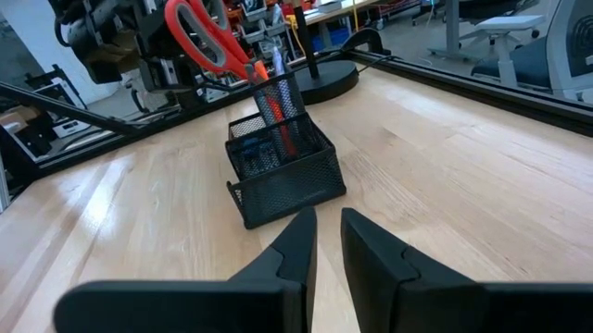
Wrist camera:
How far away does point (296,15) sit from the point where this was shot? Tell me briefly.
Depth: 19.7 inches.
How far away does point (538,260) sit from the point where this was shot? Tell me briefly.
Depth: 7.4 inches.
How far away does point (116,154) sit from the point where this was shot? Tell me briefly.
Depth: 23.7 inches.
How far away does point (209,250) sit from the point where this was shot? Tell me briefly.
Depth: 11.2 inches.
